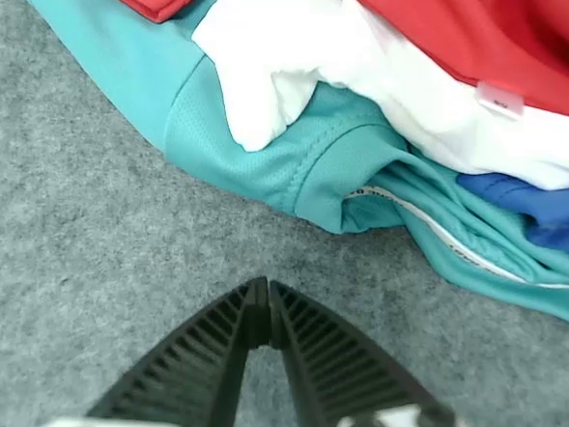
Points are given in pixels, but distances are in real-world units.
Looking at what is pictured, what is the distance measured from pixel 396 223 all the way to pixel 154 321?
0.094 meters

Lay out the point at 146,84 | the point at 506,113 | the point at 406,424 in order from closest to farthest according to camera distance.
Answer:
the point at 406,424 < the point at 506,113 < the point at 146,84

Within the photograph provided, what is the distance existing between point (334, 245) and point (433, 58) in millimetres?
73

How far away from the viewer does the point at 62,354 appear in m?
0.147

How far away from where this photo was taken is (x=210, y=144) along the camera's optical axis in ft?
0.484

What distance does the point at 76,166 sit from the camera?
167mm

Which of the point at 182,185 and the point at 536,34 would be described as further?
the point at 182,185

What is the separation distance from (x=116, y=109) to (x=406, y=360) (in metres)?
0.146

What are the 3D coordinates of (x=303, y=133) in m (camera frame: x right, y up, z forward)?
(0.006, 0.027, 0.146)

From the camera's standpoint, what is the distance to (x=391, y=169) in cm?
14.6

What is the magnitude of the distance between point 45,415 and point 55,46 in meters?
0.140

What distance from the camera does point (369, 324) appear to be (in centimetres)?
15.8

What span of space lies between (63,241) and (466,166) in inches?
5.58

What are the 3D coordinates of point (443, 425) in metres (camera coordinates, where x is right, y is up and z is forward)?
(0.026, -0.035, 0.072)

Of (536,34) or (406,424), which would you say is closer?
(406,424)

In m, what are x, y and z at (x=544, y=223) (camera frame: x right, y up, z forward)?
(0.081, -0.003, 0.136)

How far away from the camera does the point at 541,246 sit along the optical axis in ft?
0.460

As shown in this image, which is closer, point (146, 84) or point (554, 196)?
point (554, 196)

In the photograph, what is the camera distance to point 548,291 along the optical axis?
153 millimetres

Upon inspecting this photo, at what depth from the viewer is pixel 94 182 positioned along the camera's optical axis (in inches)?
6.52

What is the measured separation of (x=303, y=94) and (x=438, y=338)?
100 millimetres

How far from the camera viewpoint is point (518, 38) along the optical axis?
134 millimetres

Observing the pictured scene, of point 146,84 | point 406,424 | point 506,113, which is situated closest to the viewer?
point 406,424
